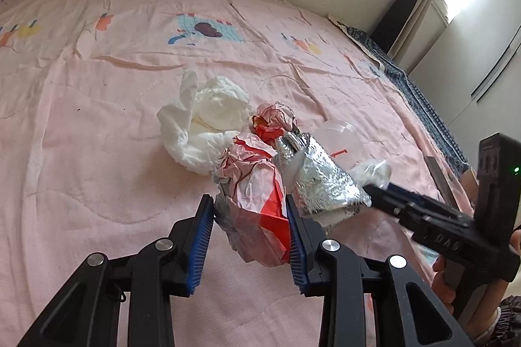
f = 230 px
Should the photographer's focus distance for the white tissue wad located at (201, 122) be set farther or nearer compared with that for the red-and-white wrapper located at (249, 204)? Farther
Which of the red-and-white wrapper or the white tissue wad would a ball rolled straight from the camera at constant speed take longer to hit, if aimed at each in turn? The white tissue wad
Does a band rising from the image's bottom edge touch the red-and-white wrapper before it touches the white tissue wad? Yes
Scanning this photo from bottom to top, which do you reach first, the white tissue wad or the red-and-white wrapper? The red-and-white wrapper
